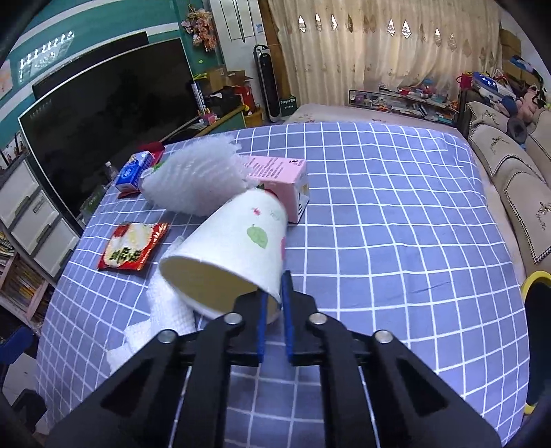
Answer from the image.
Q1. If I drew a straight line from the pink carton at (279, 175) to the paper cup at (234, 248), how long would it be? Give it in centimeters. Format: JSON
A1. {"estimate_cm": 9.2}

Q2. How far into the scene is the paper cup at (234, 248), counting from the camera? Give it in centimeters. Format: JSON
A2. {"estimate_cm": 10.8}

Q3. What's nearer the camera in this picture, the pink carton at (279, 175) or the spot at (214, 101)? Format: JSON
A3. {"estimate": "pink carton at (279, 175)"}

Q4. Distance of the spot at (161, 291) from the lens? Give it in centimeters. Format: JSON
A4. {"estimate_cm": 14.4}

Q5. Say whether the spot at (297, 87) sits closer to the lens than the spot at (301, 248) does. Format: JSON
A5. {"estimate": false}

